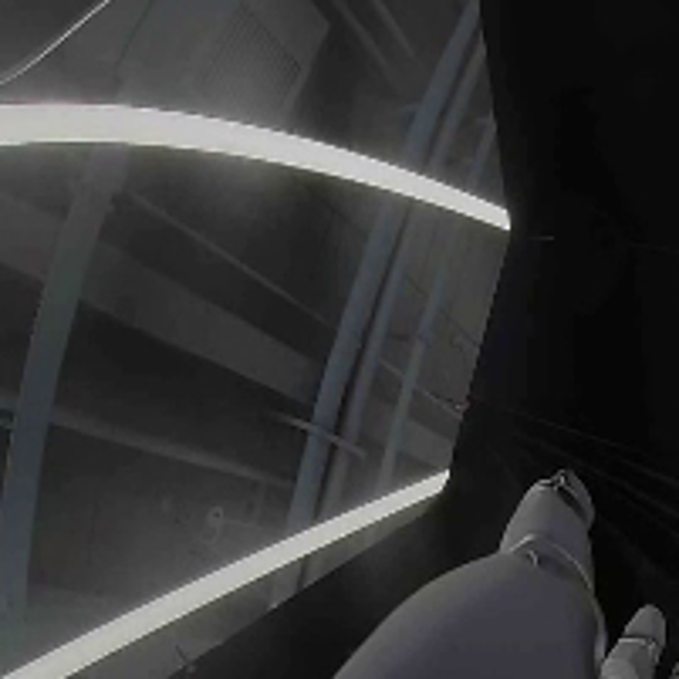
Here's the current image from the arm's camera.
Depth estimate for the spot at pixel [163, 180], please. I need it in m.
Around 2.03 m

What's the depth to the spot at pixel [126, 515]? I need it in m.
Around 2.16 m

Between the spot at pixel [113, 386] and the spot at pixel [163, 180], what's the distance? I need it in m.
Around 0.71 m

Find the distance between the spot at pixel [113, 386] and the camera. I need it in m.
Around 2.04 m

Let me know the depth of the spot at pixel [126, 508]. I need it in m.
Around 2.16 m

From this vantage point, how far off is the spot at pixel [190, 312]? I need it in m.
Around 2.16 m

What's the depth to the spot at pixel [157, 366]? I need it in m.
Around 2.12 m

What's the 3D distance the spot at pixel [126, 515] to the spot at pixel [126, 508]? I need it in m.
Around 0.03 m

